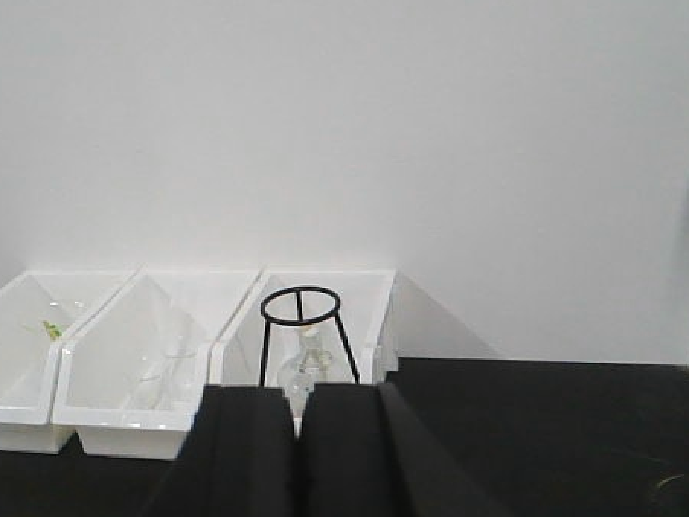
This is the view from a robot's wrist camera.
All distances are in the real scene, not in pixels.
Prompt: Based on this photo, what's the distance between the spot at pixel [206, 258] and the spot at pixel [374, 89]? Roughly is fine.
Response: 29 cm

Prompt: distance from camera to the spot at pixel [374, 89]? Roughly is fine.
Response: 77 cm

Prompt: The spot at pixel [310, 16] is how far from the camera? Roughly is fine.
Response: 76 cm

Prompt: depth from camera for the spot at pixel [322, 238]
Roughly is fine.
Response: 85 cm

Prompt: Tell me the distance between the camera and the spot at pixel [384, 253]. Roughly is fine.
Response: 85 cm

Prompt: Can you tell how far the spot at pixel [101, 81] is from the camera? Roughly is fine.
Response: 82 cm

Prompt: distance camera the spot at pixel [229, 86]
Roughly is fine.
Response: 80 cm

